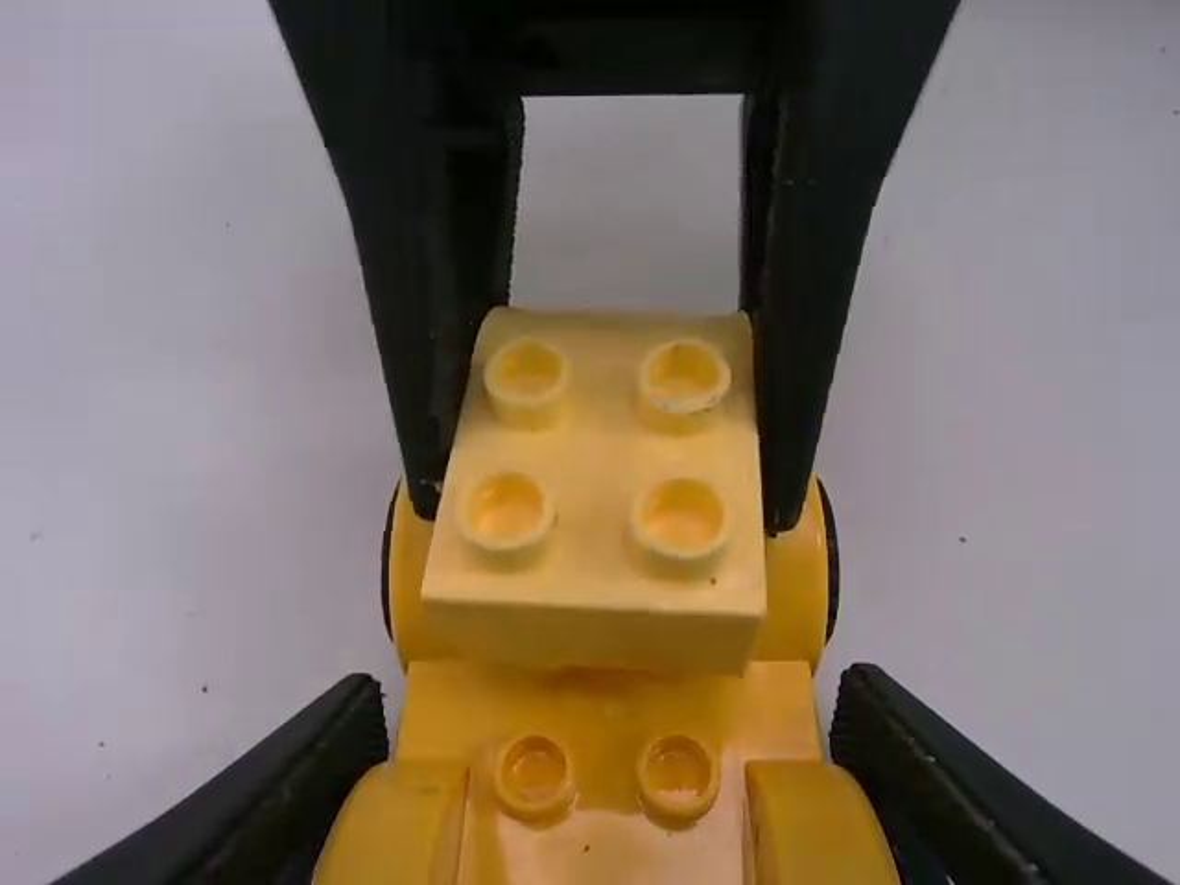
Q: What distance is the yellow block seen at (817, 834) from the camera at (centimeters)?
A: 6.9 centimeters
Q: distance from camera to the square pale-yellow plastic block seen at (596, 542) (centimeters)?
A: 7.4 centimeters
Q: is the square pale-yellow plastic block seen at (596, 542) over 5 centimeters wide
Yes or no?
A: no
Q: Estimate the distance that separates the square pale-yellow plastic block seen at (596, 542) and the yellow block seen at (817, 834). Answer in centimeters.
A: 3.5 centimeters
